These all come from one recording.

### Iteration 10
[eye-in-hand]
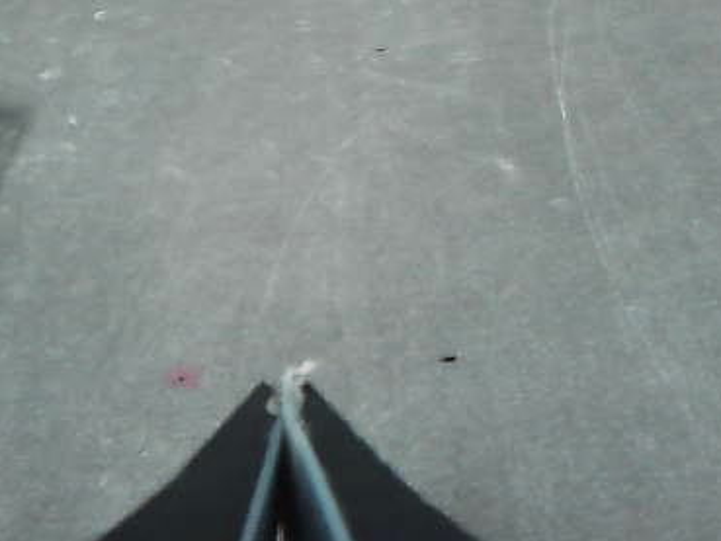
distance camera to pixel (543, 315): 31 cm

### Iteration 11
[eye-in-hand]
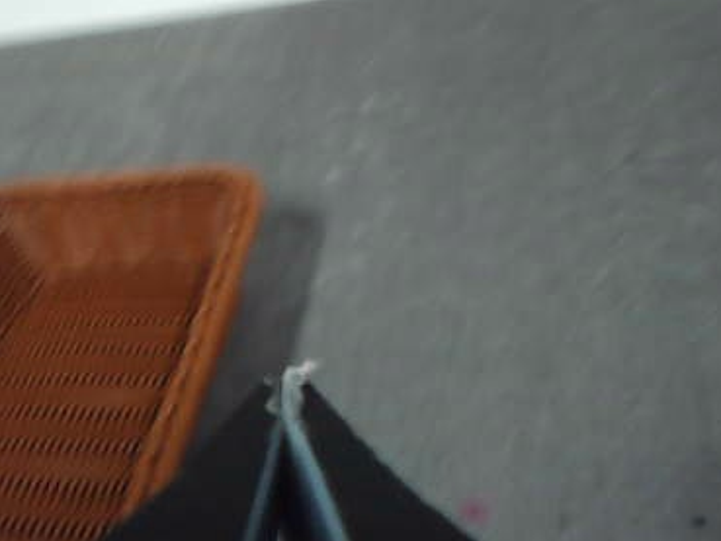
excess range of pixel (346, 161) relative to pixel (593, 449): 19 cm
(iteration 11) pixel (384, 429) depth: 43 cm
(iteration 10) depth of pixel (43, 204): 38 cm
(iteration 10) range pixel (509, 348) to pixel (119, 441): 13 cm
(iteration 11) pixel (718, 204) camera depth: 50 cm
